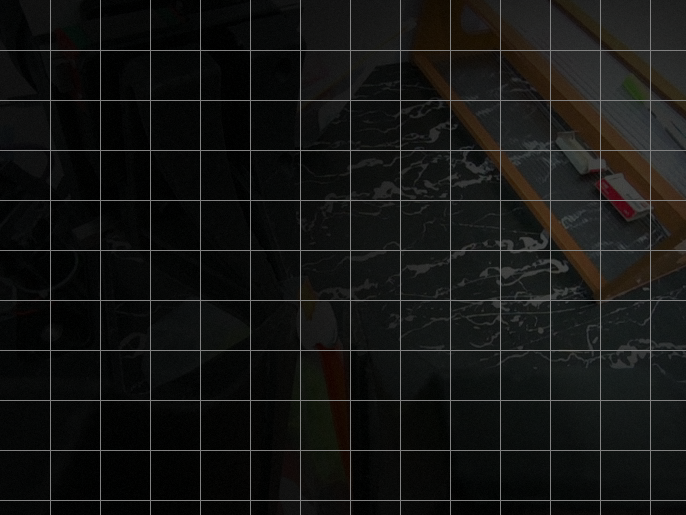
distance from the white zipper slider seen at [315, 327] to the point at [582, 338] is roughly 44cm
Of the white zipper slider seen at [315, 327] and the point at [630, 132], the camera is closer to the white zipper slider seen at [315, 327].
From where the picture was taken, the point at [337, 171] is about 58cm away.
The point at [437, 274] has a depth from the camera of 51cm.
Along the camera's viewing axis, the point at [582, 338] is 48cm out.
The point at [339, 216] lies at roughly 54cm from the camera.
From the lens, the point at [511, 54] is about 74cm away.
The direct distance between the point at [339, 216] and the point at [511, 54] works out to 47cm.
